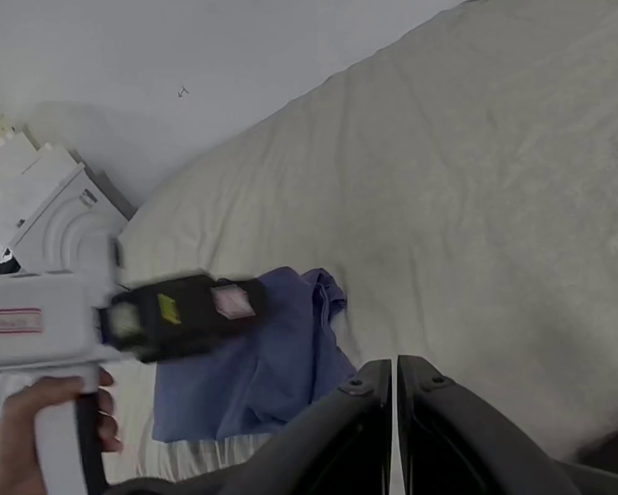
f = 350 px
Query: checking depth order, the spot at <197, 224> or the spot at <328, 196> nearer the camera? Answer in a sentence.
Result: Looking at the spot at <197, 224> and the spot at <328, 196>, what sits nearer the lens is the spot at <328, 196>.
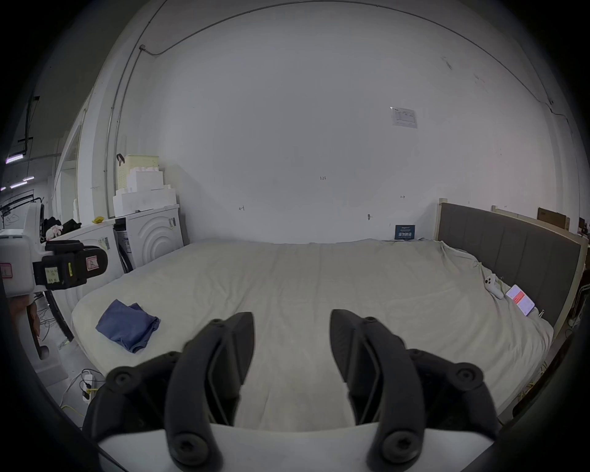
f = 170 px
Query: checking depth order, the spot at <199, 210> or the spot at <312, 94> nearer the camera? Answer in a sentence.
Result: Looking at the spot at <199, 210> and the spot at <312, 94>, what sits nearer the lens is the spot at <312, 94>.
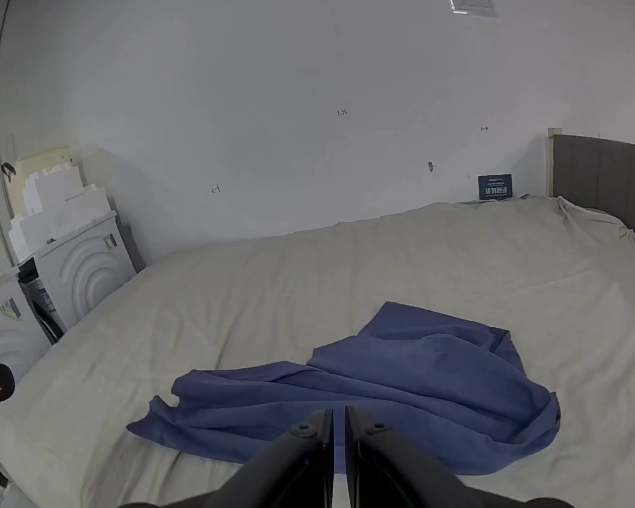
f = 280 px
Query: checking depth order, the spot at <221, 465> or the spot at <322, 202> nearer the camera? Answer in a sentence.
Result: Looking at the spot at <221, 465> and the spot at <322, 202>, what sits nearer the lens is the spot at <221, 465>.
